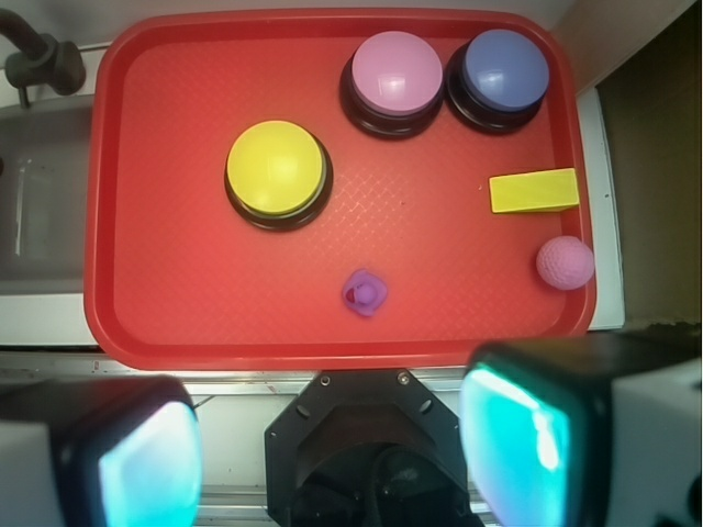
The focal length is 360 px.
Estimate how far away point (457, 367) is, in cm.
28.0
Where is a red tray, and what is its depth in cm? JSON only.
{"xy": [166, 298], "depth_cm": 28.8}
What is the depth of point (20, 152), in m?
0.298
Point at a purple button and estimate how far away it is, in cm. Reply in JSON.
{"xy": [505, 76], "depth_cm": 27.1}
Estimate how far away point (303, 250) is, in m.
0.292
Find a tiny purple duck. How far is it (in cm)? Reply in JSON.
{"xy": [365, 293], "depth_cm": 26.5}
